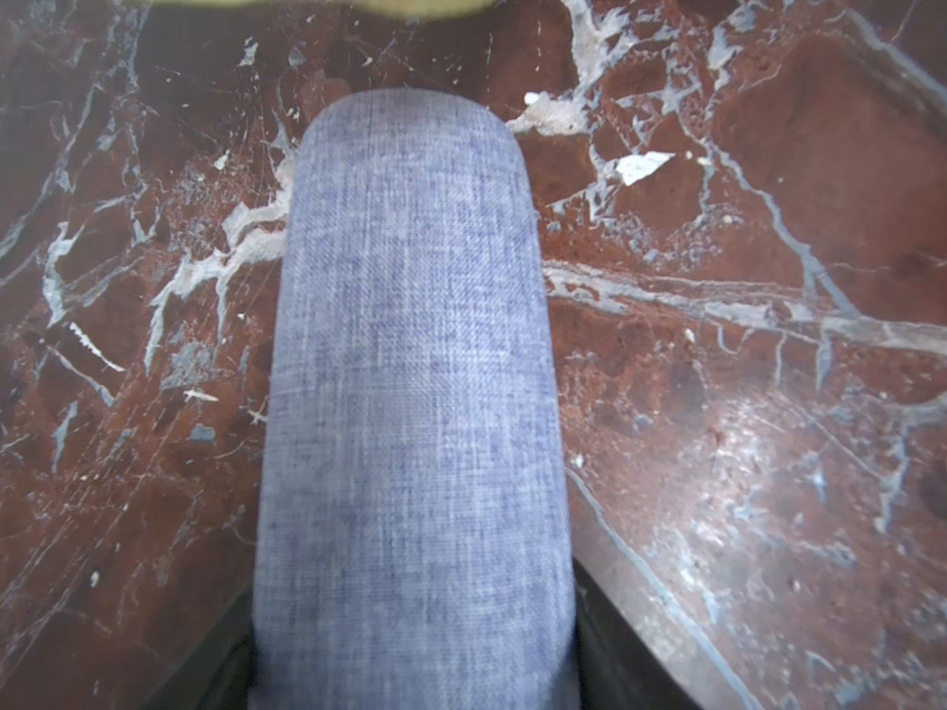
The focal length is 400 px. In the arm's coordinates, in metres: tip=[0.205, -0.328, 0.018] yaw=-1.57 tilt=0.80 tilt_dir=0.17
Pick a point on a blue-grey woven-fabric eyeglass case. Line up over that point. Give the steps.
Blue-grey woven-fabric eyeglass case: pixel (412, 400)
Going straight down, the gripper lands at: (422, 578)
Error right in the picture ≈ 0.005 m, after correcting for the viewing angle (in raw pixels, the point is left of the landing spot)
Error up in the picture ≈ 0.033 m
Picture right, in the arm's axes = (cos(yaw), sin(yaw)) = (cos(-1.57), sin(-1.57)) = (0.001, -1.000)
Picture up, in the arm's axes = (-sin(yaw), cos(yaw)) = (1.000, 0.001)
Move = error right × picture right + error up × picture up = 0.005 × (0.001, -1.000) + 0.033 × (1.000, 0.001) = (0.033, -0.005) m
Goal = tip + move = (0.205, -0.328) + (0.033, -0.005) = (0.238, -0.333) m
Length of the move = √(0.033² + (-0.005)²) = 0.033 m
Already lined up (within 0.02 m)? 0.033 ≥ 0.02, so no
